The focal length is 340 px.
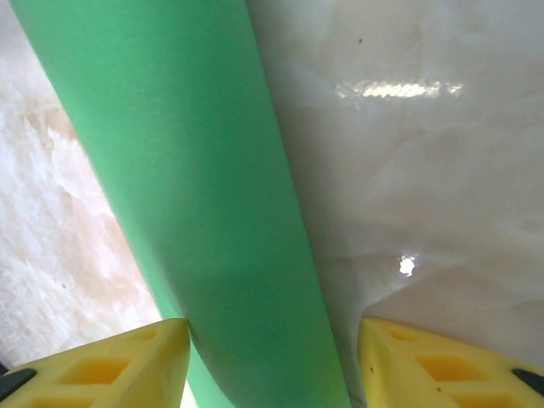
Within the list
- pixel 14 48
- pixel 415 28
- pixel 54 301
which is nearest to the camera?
pixel 415 28

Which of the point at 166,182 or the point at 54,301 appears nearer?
the point at 166,182

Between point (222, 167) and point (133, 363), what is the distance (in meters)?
0.043

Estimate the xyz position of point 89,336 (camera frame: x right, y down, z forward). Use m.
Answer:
(-0.113, 0.079, 0.204)

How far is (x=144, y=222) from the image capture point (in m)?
0.079

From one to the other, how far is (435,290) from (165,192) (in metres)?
0.064

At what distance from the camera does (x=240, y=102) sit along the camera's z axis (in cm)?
6.8

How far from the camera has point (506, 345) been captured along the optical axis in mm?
71

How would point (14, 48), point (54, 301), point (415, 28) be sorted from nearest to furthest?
point (415, 28)
point (14, 48)
point (54, 301)

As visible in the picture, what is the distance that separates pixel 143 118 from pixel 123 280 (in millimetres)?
112

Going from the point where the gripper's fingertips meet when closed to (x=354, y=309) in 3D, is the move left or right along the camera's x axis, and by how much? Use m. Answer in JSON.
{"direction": "right", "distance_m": 0.021}

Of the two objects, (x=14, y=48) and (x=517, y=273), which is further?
(x=14, y=48)

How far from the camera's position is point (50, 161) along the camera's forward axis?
0.156m

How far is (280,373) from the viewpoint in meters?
0.085

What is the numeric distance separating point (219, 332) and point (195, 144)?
4.7 cm

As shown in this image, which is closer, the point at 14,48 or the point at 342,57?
the point at 342,57

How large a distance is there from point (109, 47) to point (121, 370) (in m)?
0.065

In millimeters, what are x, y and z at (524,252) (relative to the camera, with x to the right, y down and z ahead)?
(48, 8, 63)

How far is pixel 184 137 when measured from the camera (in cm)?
6.7

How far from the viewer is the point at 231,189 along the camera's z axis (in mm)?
71

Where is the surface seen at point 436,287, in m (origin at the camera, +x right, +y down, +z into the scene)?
(0.037, 0.018, 0.075)

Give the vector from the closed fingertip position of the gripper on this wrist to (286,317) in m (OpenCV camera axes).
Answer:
(0.003, -0.009, -0.012)

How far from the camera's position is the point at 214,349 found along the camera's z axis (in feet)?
0.284

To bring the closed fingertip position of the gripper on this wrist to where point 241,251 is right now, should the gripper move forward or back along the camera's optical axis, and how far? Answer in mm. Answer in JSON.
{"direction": "back", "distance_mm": 19}

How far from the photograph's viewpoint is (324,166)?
80 mm

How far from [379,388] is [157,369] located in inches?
1.96

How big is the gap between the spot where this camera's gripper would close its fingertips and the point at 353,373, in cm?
2.7
